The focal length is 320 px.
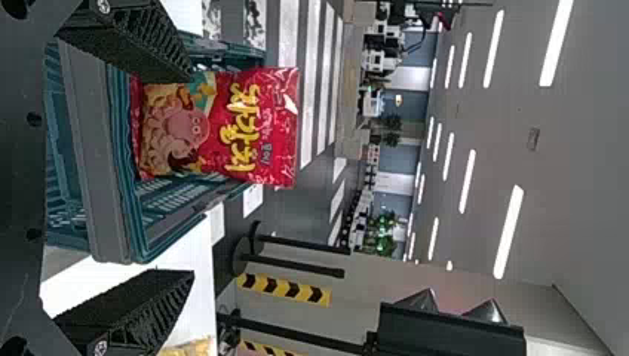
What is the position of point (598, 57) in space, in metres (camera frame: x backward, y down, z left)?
(-2.639, -0.989, -2.346)

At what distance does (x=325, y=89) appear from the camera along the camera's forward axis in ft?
16.840

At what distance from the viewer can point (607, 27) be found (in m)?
2.589

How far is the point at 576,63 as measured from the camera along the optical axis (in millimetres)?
2950

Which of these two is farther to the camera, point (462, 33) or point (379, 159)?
point (379, 159)

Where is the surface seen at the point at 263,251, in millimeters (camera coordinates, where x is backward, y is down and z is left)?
(-3211, 749, 512)

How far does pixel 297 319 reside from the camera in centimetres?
265.0

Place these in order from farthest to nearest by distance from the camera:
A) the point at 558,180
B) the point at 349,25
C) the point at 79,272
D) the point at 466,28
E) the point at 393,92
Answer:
1. the point at 393,92
2. the point at 466,28
3. the point at 349,25
4. the point at 558,180
5. the point at 79,272

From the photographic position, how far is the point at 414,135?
12408 millimetres

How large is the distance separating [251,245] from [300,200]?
5.430 ft

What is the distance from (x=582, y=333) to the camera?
2.264 metres

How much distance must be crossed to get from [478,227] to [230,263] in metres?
4.198

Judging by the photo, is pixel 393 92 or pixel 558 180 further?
pixel 393 92

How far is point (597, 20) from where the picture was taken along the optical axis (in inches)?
107.61

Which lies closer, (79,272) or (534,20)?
(79,272)

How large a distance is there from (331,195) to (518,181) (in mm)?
3799

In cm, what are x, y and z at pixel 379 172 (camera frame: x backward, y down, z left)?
(-1296.5, -14.9, -258.5)

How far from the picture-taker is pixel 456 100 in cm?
822.3

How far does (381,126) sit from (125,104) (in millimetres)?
12784

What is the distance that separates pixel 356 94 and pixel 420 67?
576.8cm

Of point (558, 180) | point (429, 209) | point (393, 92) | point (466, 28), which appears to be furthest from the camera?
point (393, 92)

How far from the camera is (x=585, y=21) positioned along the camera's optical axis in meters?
2.894

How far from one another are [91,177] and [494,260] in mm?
4907
